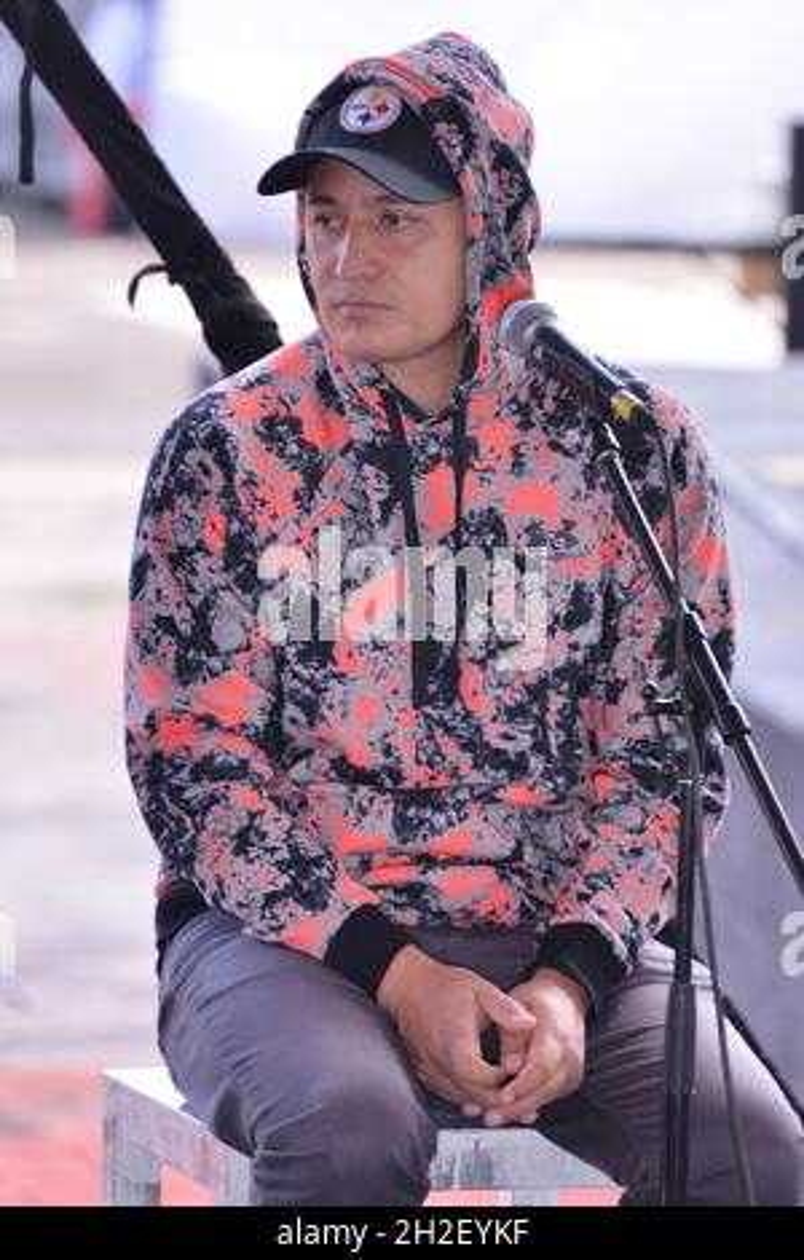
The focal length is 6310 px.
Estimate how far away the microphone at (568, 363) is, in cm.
634.9
